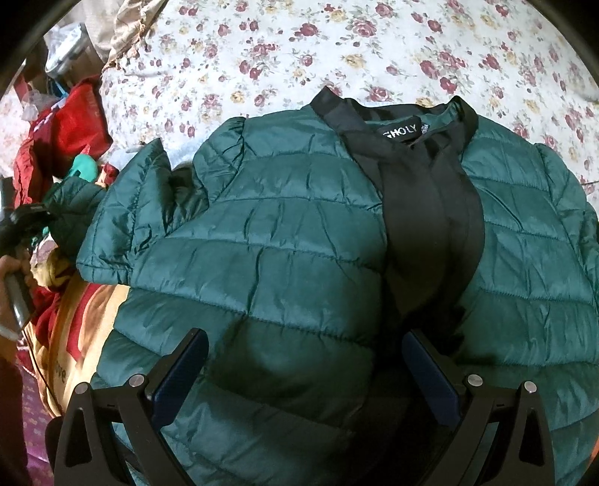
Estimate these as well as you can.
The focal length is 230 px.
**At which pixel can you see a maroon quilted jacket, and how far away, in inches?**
The camera can't see the maroon quilted jacket from here.

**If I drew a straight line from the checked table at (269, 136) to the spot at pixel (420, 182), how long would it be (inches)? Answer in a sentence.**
I don't see any checked table in this image.

